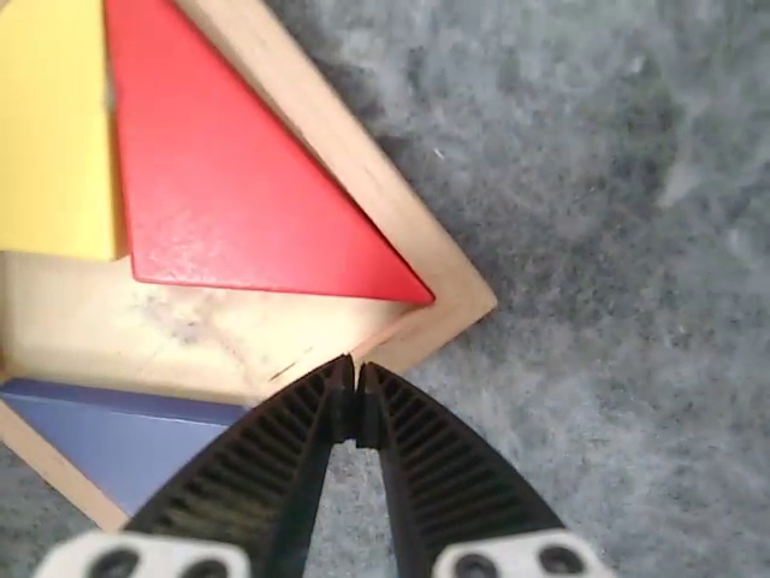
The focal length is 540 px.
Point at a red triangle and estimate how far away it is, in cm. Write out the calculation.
Location: (230, 206)
Edges: (134, 273), (288, 132)
Size in pixels = √((288 - 134)² + (273 - 132)²) = 209 px
Real size ≈ 4.8 cm
Distance from the camera = focal length · real size / size in pixels = 540 · 4.8 / 209 = 12.4 cm
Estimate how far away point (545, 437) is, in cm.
14.2
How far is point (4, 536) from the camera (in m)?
0.160
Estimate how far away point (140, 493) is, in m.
0.144
